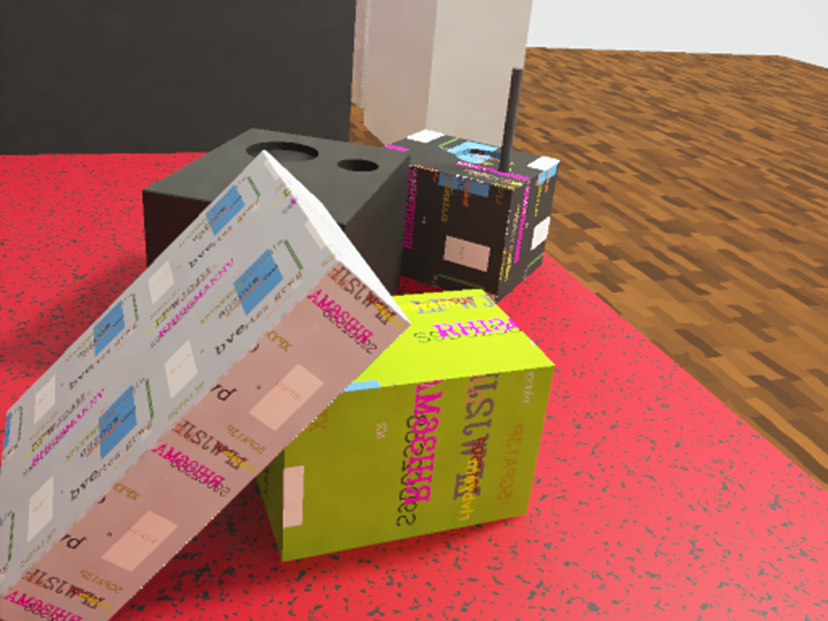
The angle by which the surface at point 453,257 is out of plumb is 0°.
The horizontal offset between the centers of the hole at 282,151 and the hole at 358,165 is 0.04 metres.
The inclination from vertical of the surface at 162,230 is 0°.
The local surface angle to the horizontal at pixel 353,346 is 90°.
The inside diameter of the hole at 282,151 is 0.03 metres.
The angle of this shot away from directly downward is 63°.
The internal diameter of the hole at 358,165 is 0.02 metres.
